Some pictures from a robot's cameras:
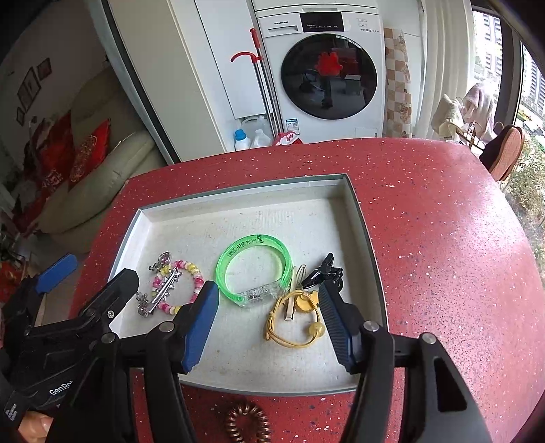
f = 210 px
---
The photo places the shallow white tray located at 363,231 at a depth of 18cm.
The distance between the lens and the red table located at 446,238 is 18cm.
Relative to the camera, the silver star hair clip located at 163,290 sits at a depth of 20cm.
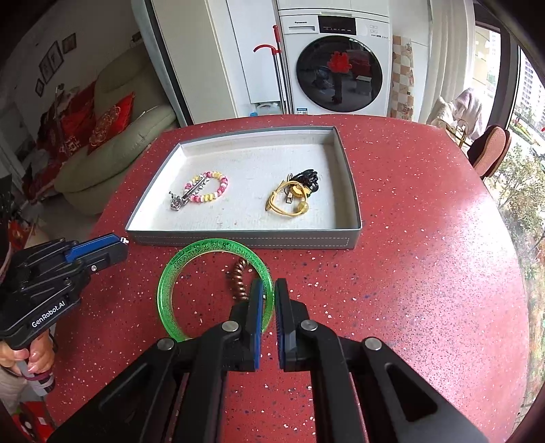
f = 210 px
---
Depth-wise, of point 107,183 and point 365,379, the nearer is point 365,379.
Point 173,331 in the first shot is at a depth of 7cm.
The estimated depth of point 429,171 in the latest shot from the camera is 26cm.
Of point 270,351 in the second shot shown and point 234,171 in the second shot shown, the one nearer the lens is point 270,351 in the second shot shown.
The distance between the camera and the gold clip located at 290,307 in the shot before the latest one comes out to 17cm.
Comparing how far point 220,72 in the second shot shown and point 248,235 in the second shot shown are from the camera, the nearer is point 248,235 in the second shot shown.
